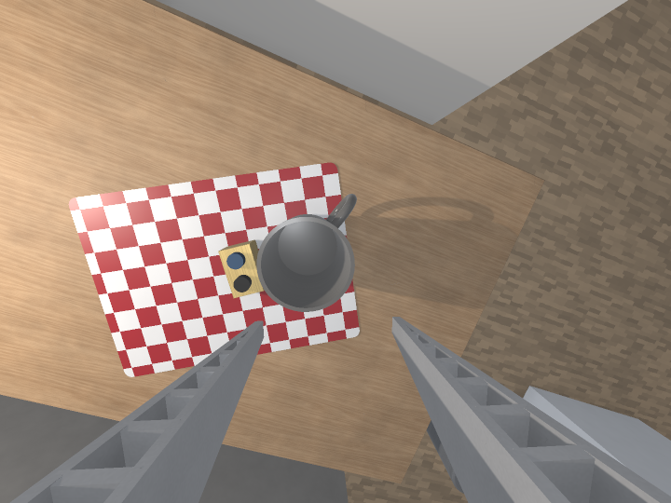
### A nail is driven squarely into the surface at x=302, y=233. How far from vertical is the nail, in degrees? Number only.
0

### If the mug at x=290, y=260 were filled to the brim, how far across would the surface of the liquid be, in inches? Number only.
3.3

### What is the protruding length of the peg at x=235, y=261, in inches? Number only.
0.4

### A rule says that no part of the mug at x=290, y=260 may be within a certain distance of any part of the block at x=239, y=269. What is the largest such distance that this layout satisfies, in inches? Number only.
0.8

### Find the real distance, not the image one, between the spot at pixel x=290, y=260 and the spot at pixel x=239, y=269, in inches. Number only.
2.6

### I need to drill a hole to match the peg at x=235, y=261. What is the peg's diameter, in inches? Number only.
0.8

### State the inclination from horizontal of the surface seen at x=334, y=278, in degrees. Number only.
89

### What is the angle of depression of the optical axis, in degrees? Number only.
78

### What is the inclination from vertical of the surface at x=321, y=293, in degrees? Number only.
1

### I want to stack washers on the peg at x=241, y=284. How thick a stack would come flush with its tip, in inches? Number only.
0.4

